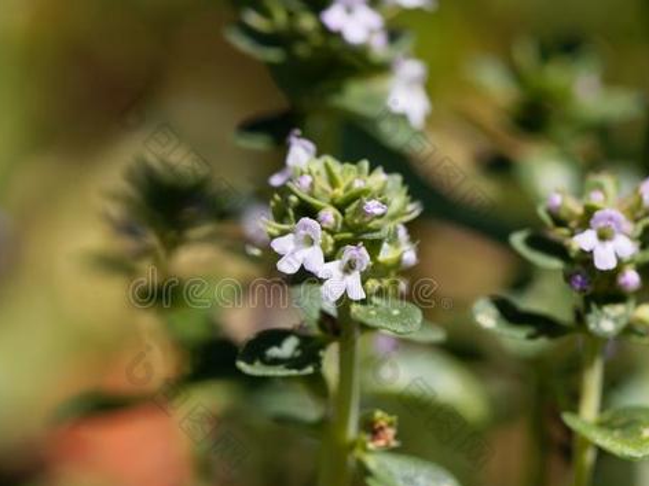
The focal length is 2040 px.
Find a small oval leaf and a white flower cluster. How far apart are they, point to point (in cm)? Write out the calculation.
Small oval leaf: at (624, 431), depth ≈ 18.4 cm
White flower cluster: at (340, 223), depth ≈ 17.7 cm
Gap across the image ≈ 3.2 cm
Depth gap = 18.4 - 17.7 = 0.7 cm
Straight-line distance = sqrt(gap across the image^2 + depth gap^2) = sqrt(3.2^2 + 0.7^2) = 3.3 cm
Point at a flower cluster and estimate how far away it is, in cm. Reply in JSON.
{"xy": [615, 242], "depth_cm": 18.2}
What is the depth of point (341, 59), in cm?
21.2
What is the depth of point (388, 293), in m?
0.182
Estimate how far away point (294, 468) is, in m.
0.247
